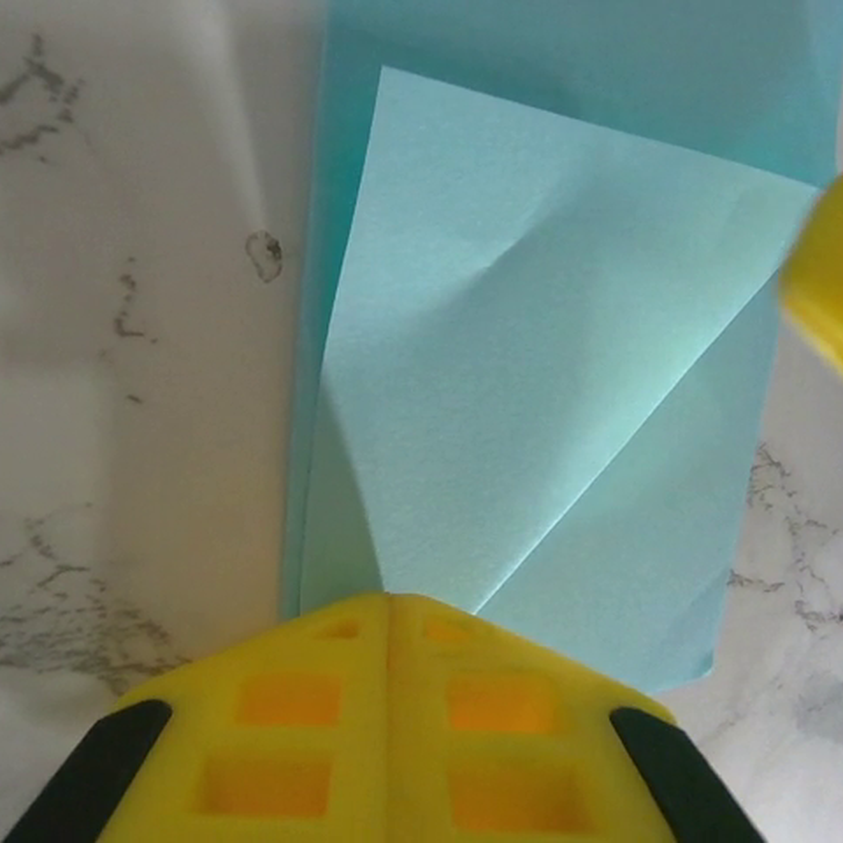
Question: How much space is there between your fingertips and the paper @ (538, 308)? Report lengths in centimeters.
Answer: ~4.9 centimeters

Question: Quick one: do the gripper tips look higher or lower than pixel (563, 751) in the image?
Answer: higher

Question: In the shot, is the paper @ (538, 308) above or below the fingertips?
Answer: above

